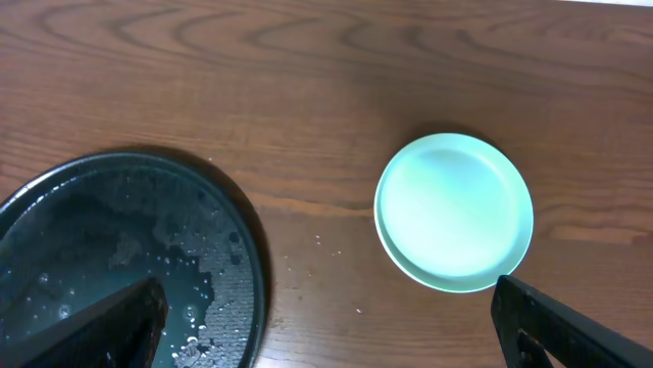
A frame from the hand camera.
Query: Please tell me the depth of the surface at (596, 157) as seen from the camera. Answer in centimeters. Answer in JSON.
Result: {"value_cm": 43.3}
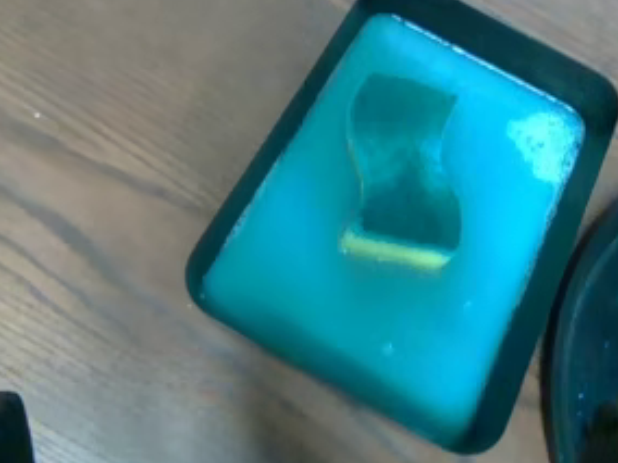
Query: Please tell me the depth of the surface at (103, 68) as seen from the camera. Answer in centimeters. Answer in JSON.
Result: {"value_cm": 45.4}
